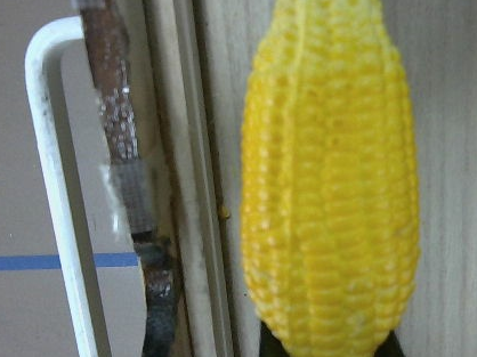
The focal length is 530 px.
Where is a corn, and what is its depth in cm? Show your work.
Location: (329, 163)
Edge pixels: (243, 165), (414, 162)
Apparent span = √((414 - 243)² + (165 - 162)²) = 171 px
Actual span ≈ 4.0 cm
Distance = focal length × actual span / apparent span = 530 × 4.0 / 171 = 12.4 cm
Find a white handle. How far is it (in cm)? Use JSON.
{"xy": [49, 42], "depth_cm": 17.0}
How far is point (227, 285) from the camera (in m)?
0.198
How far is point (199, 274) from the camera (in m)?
0.183
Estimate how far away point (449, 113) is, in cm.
19.0
